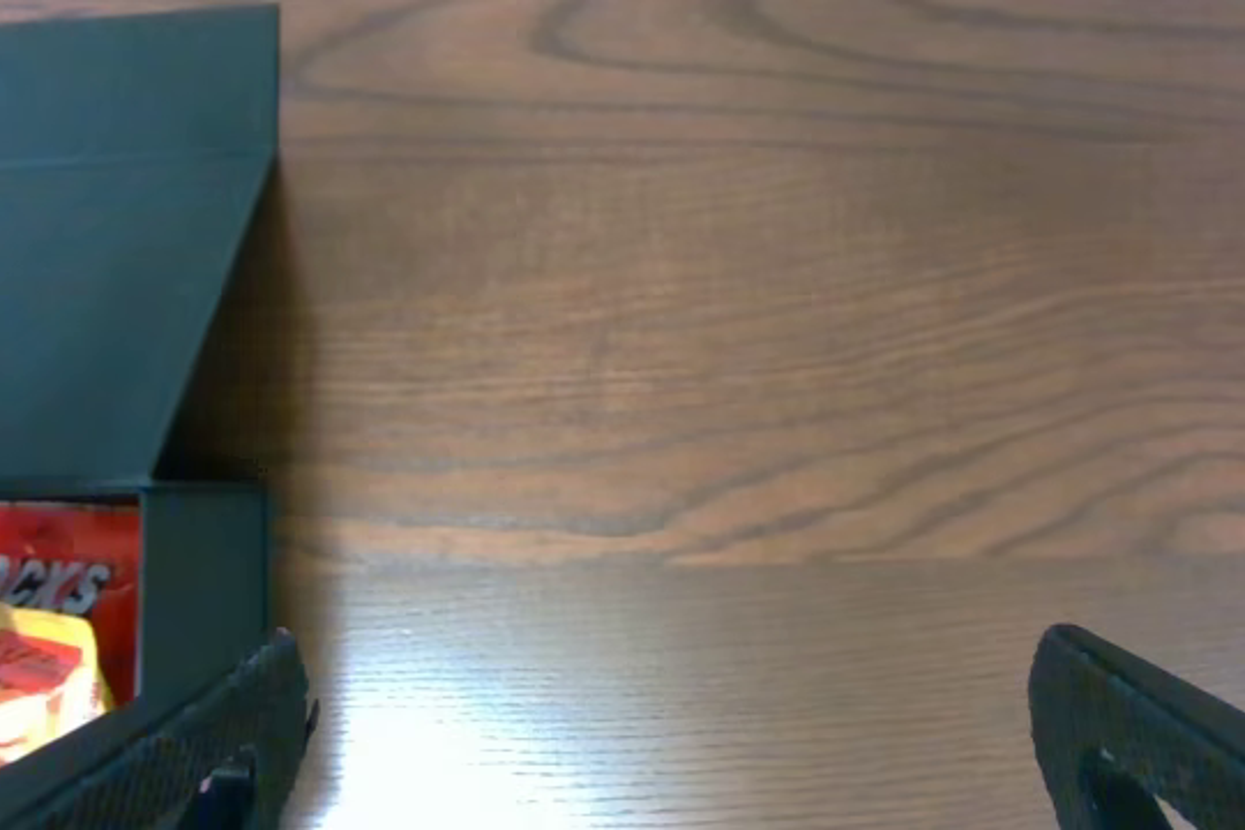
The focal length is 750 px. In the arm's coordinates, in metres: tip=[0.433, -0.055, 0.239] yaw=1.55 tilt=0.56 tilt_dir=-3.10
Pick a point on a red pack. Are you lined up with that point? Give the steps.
Red pack: pixel (47, 556)
Where the gripper would land: (682, 559)
Gap right in the image ≈ -0.257 m
Gap up in the image ≈ 0.003 m
Image right, in the arm's axes = (cos(yaw), sin(yaw)) = (cos(1.55), sin(1.55)) = (0.021, 1.000)
Image up, in the arm's axes = (-sin(yaw), cos(yaw)) = (-1.000, 0.021)
Move = gap right · image right + gap up · image up = -0.257 · (0.021, 1.000) + 0.003 · (-1.000, 0.021) = (-0.008, -0.257) m
Goal = tip + move = (0.433, -0.055) + (-0.008, -0.257) = (0.425, -0.312) m
Distance to move = √((-0.008)² + (-0.257)²) = 0.257 m
Lined up (within 0.02 m)? 0.257 ≥ 0.02, so no
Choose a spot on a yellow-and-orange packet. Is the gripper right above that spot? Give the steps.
Yellow-and-orange packet: pixel (26, 692)
Where the gripper would land: (682, 559)
Gap right in the image ≈ -0.228 m
Gap up in the image ≈ -0.042 m
Image right, in the arm's axes = (cos(yaw), sin(yaw)) = (cos(1.55), sin(1.55)) = (0.021, 1.000)
Image up, in the arm's axes = (-sin(yaw), cos(yaw)) = (-1.000, 0.021)
Move = gap right · image right + gap up · image up = -0.228 · (0.021, 1.000) + (-0.042) · (-1.000, 0.021) = (0.037, -0.229) m
Goal = tip + move = (0.433, -0.055) + (0.037, -0.229) = (0.470, -0.284) m
Distance to move = √(0.037² + (-0.229)²) = 0.232 m
Lined up (within 0.02 m)? 0.232 ≥ 0.02, so no
